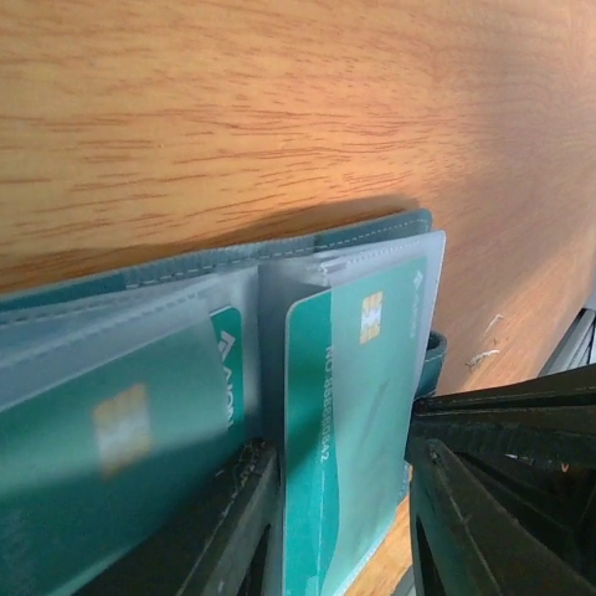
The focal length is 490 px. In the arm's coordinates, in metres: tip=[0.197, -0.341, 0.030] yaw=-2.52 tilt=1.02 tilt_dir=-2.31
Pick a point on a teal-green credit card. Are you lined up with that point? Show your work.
Teal-green credit card: at (65, 478)
Going straight down, the gripper lands at: (316, 455)
Offset right in the picture ~ -0.047 m
Offset up in the picture ~ 0.022 m (measured in the arm's xy plane; from this camera angle, the point appears below the landing spot)
Picture right, in the arm's axes = (cos(yaw), sin(yaw)) = (cos(-2.52), sin(-2.52)) = (-0.813, -0.582)
Picture up, in the arm's axes = (-sin(yaw), cos(yaw)) = (0.582, -0.813)
Move = offset right * picture right + offset up * picture up = -0.047 * (-0.813, -0.582) + 0.022 * (0.582, -0.813) = (0.051, 0.009) m
Goal = tip + move = (0.197, -0.341) + (0.051, 0.009) = (0.248, -0.332) m
Distance to move = sqrt(0.051**2 + 0.009**2) = 0.052 m
Lined up (within 0.02 m)? 0.052 >= 0.02, so no
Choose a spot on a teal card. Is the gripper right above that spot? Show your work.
Teal card: at (352, 353)
Going straight down, the gripper lands at: (316, 455)
Offset right in the picture ~ 0.011 m
Offset up in the picture ~ 0.019 m
Picture right, in the arm's axes = (cos(yaw), sin(yaw)) = (cos(-2.52), sin(-2.52)) = (-0.813, -0.582)
Picture up, in the arm's axes = (-sin(yaw), cos(yaw)) = (0.582, -0.813)
Move = offset right * picture right + offset up * picture up = 0.011 * (-0.813, -0.582) + 0.019 * (0.582, -0.813) = (0.002, -0.022) m
Goal = tip + move = (0.197, -0.341) + (0.002, -0.022) = (0.199, -0.363) m
Distance to move = sqrt(0.002**2 + (-0.022)**2) = 0.022 m
Lined up (within 0.02 m)? 0.022 >= 0.02, so no
